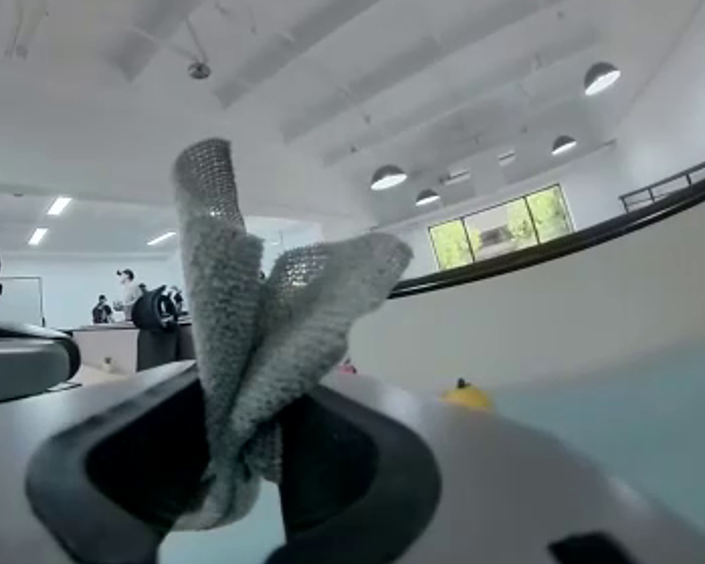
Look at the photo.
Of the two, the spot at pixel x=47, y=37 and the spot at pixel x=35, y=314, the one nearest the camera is the spot at pixel x=47, y=37.
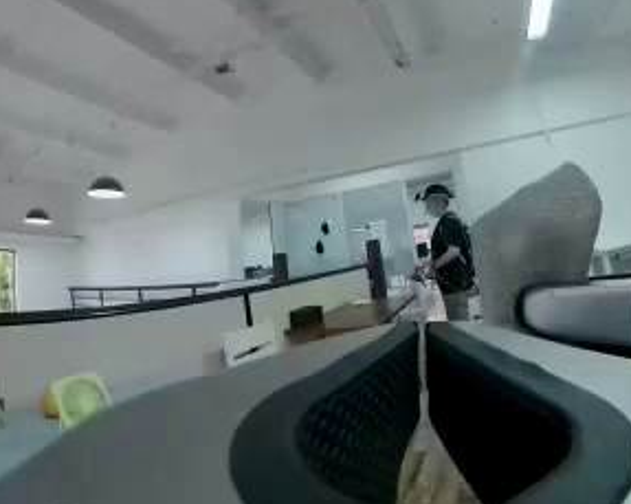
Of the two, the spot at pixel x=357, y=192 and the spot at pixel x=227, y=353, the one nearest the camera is the spot at pixel x=227, y=353.
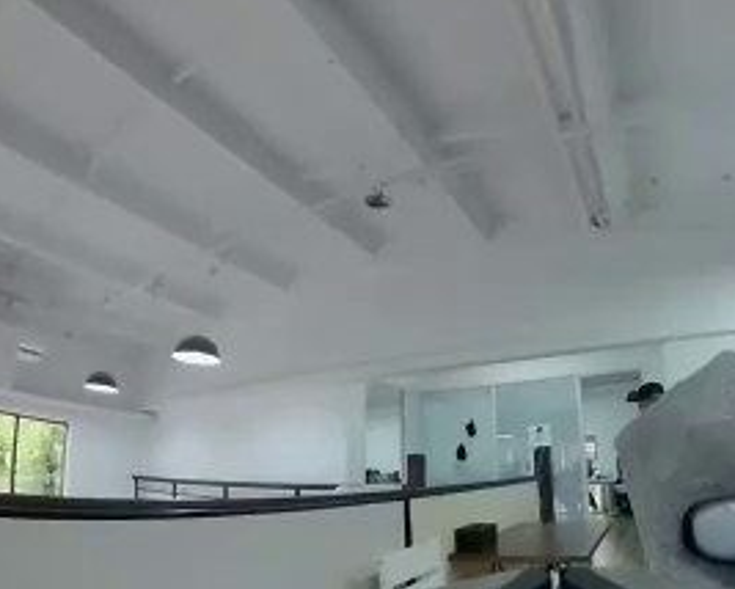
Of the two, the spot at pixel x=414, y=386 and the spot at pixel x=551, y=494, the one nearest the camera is the spot at pixel x=551, y=494.
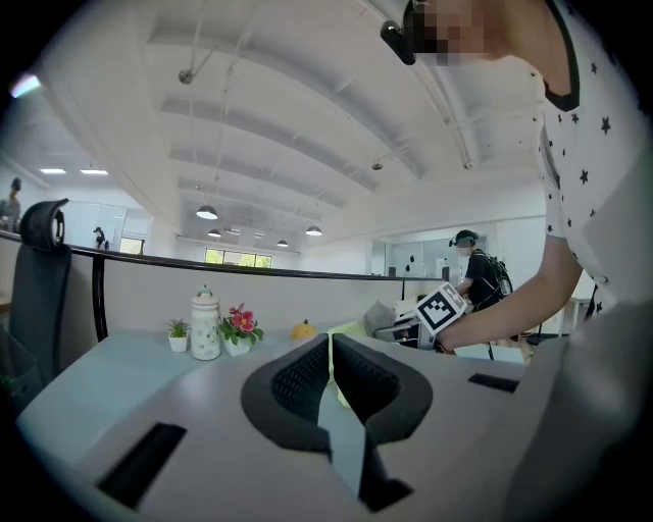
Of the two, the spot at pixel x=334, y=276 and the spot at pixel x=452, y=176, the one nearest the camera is the spot at pixel x=334, y=276.
